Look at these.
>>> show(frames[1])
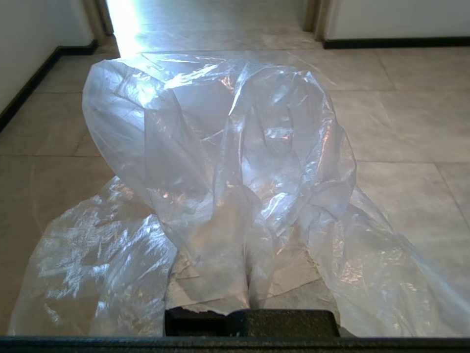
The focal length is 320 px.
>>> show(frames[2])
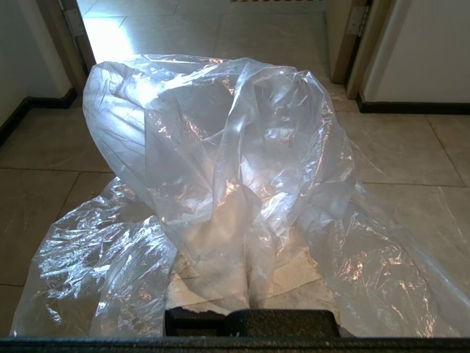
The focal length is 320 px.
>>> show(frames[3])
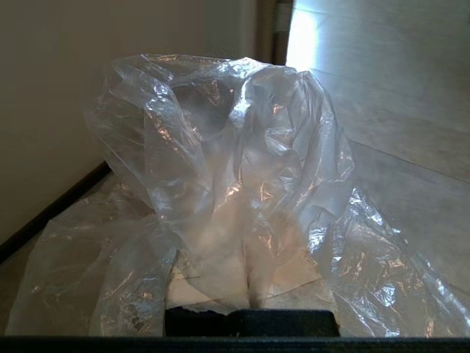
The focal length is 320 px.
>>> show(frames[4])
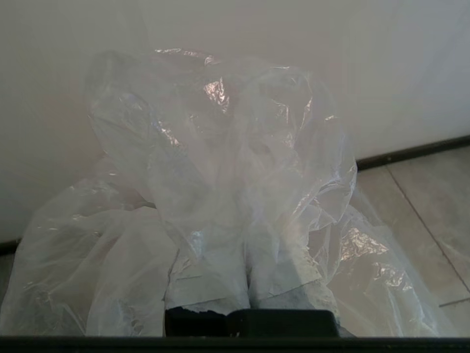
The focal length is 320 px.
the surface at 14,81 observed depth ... 41 cm
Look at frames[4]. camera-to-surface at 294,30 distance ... 48 cm
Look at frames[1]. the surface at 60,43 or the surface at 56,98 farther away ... The surface at 60,43
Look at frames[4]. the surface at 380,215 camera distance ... 84 cm
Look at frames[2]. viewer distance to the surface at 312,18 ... 193 cm
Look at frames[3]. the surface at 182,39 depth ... 111 cm
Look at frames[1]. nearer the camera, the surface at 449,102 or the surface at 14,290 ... The surface at 14,290
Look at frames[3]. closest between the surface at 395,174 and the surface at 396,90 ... The surface at 395,174
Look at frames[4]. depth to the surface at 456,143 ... 95 cm
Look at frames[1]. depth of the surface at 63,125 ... 122 cm
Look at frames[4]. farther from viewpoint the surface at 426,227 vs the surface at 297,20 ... The surface at 426,227
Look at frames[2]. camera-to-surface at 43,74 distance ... 119 cm
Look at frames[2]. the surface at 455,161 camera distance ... 109 cm
